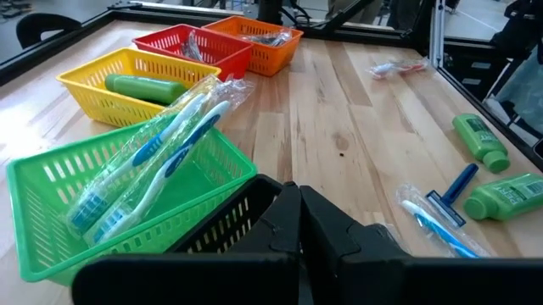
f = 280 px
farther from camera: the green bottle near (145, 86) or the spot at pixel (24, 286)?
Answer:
The green bottle near (145, 86).
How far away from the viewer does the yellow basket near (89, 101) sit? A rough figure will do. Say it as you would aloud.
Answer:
Three hundred twenty-one millimetres.
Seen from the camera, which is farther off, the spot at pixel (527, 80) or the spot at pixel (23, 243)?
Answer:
The spot at pixel (527, 80).
